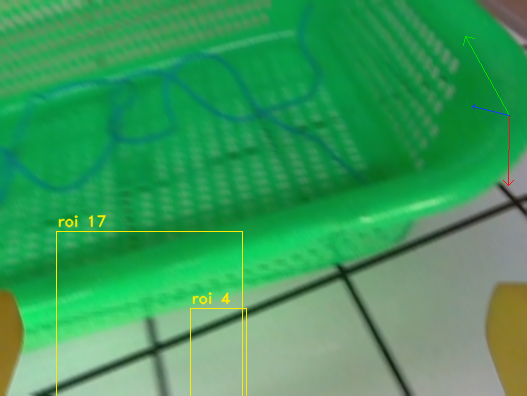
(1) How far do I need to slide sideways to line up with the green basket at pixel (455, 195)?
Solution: right by 6.7cm
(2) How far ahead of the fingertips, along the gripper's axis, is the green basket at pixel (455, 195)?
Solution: approx. 5.9cm
